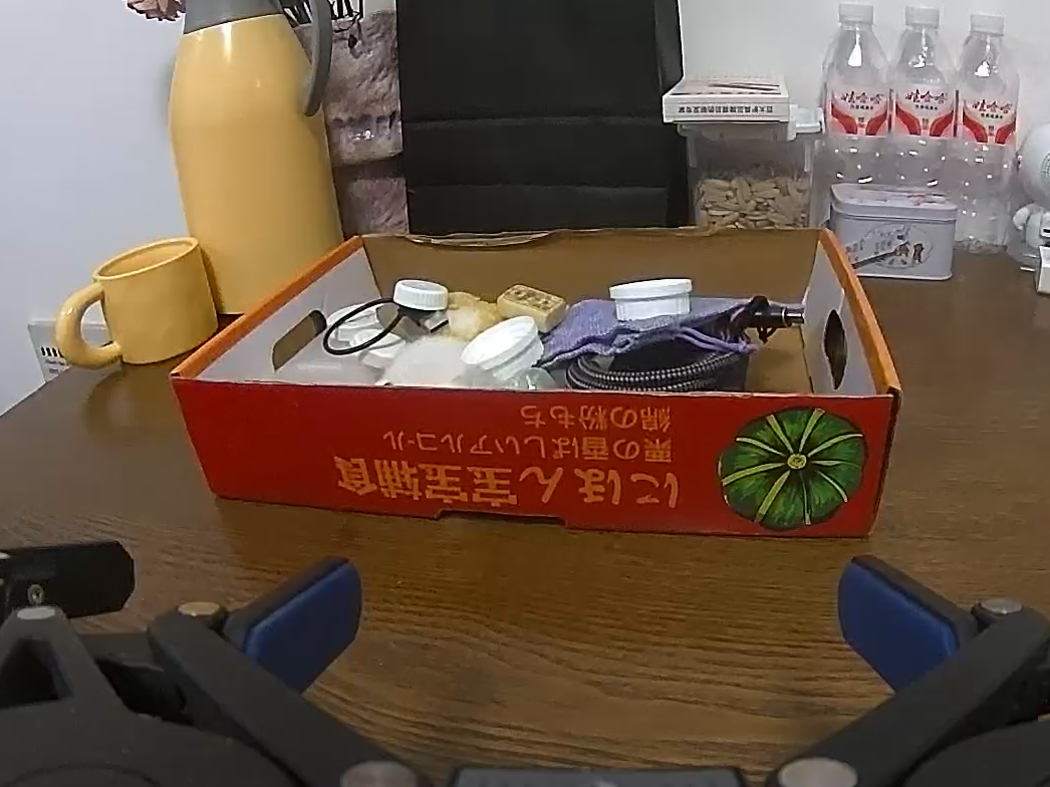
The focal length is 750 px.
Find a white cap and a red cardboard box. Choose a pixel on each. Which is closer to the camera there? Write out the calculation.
White cap: at (506, 348), depth ≈ 35.7 cm
Red cardboard box: at (791, 453), depth ≈ 28.5 cm
Compare the depths: 28.5 < 35.7
Closer to the camera: red cardboard box
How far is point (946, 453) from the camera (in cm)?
35.5
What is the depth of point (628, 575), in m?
0.293
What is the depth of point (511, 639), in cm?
26.7
